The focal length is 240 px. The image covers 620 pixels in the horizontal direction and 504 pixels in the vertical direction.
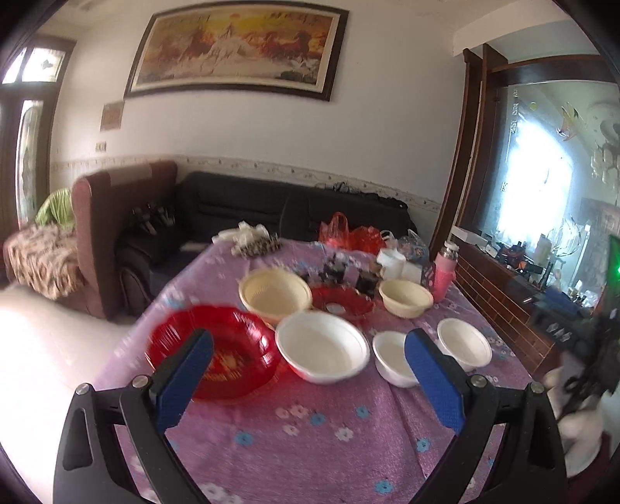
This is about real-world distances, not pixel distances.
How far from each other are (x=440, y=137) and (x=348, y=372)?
84.60 inches

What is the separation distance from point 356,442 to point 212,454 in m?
0.185

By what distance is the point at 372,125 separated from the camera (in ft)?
5.390

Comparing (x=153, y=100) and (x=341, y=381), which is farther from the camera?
(x=153, y=100)

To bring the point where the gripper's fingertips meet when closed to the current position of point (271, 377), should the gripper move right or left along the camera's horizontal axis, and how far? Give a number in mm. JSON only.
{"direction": "left", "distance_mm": 51}

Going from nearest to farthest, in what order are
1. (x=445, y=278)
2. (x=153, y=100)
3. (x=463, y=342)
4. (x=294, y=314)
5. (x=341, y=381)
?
(x=341, y=381)
(x=294, y=314)
(x=463, y=342)
(x=445, y=278)
(x=153, y=100)

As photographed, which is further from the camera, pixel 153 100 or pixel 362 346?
pixel 153 100

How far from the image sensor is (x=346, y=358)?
0.391m

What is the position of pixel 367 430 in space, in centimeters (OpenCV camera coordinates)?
(8.1, 23.8, 26.7)

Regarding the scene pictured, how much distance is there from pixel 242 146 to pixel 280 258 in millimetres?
1362

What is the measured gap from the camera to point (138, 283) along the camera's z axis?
1145 mm

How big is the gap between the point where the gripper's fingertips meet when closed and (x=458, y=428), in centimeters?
9.4

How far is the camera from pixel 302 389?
0.324m

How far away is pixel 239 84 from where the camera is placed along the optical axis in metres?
1.428

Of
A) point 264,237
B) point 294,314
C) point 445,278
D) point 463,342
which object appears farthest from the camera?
point 264,237

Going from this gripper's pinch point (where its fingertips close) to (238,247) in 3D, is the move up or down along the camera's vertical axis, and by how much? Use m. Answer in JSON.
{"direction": "up", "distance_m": 0.075}

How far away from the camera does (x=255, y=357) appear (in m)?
0.354

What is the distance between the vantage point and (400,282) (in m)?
0.625

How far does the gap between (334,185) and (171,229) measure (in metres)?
1.259

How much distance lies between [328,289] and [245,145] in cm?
155.2

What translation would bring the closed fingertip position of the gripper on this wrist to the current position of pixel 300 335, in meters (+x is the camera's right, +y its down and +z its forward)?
(-0.016, 0.094, 0.268)

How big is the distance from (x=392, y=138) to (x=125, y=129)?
2406 millimetres

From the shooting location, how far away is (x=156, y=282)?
44.63 inches

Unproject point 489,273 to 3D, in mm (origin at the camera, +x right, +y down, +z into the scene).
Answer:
(1028, 71, 1076)

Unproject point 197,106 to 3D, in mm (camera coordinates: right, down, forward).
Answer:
(-913, -1265, 1480)

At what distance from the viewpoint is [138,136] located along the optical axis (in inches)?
59.21
